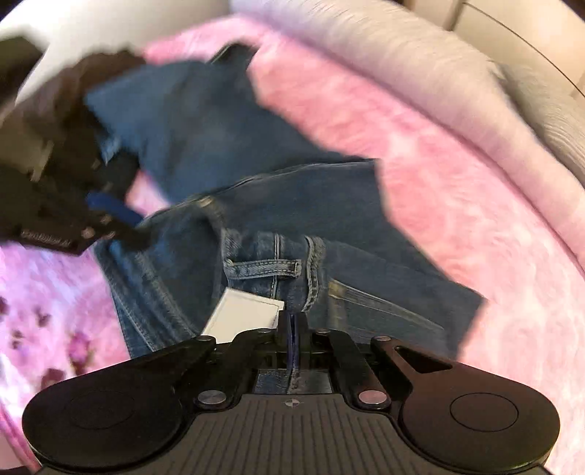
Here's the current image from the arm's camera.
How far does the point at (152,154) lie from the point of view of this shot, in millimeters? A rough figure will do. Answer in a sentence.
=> The depth is 303 mm.
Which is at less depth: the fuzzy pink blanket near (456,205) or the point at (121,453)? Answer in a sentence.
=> That's the point at (121,453).
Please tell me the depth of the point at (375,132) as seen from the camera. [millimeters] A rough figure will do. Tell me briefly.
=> Roughly 425 mm from the viewpoint.
